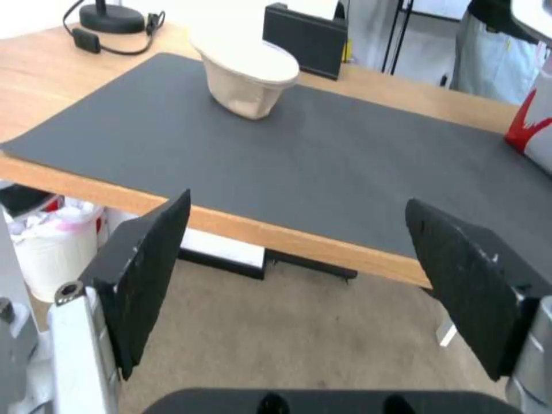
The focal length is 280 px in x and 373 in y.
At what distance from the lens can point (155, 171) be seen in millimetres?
327

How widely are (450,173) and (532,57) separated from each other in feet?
3.133

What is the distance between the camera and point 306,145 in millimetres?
424

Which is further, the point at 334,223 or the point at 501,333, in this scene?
the point at 334,223

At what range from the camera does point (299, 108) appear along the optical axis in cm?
51.7

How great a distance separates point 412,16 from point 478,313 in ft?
10.413

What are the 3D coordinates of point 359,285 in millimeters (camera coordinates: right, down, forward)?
(402, 276, 1329)

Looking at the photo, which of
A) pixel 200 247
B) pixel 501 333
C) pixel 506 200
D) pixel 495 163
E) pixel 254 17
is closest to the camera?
pixel 501 333

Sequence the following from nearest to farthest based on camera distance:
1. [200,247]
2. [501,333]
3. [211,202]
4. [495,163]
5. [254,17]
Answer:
[501,333], [211,202], [495,163], [254,17], [200,247]

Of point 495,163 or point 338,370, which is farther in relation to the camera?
point 338,370

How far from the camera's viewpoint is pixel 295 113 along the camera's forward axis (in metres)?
0.498

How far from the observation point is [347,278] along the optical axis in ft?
4.393

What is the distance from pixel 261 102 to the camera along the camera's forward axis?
420 mm

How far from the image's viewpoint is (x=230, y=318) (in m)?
1.110

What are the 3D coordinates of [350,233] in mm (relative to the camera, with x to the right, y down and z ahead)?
(84, 21, 308)

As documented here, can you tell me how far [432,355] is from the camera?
113.2cm

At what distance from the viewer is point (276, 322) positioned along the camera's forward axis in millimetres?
1124

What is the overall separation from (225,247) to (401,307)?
83.5 cm

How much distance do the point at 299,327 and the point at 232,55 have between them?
2.815 ft

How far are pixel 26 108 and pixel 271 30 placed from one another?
1.624 ft

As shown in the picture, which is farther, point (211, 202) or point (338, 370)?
point (338, 370)

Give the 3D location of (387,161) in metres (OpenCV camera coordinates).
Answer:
(0.175, -0.054, 0.431)

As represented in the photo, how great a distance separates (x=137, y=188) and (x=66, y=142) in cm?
11.2
